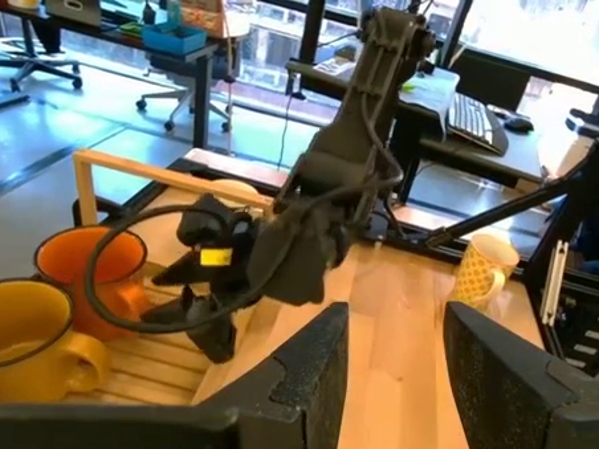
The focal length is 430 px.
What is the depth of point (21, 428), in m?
0.035
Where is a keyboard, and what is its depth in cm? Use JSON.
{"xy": [476, 126], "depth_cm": 133.0}
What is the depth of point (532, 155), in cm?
134.0
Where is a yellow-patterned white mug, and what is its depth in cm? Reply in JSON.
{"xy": [490, 257], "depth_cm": 69.3}
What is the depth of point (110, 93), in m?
3.358
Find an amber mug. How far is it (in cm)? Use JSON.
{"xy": [28, 362], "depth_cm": 37.6}
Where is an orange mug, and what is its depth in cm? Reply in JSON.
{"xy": [64, 252], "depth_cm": 49.8}
